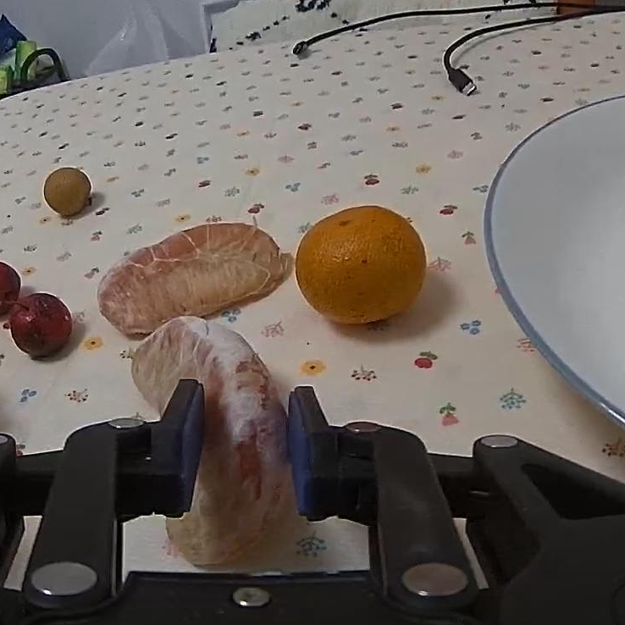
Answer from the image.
Question: A speaker who always confuses left and right asks for 'the right one' of the big orange located at (362, 262) and the peeled pomelo segment located at (207, 269) in this picture. Which do they actually want, the big orange located at (362, 262) or the peeled pomelo segment located at (207, 269)? Format: JSON
Answer: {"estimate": "the peeled pomelo segment"}

Question: If the big orange located at (362, 262) and the peeled pomelo segment located at (207, 269) got mixed up and traded places, where would the big orange located at (362, 262) sit relative to the peeled pomelo segment located at (207, 269) afterward, right or left? Format: JSON
Answer: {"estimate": "left"}

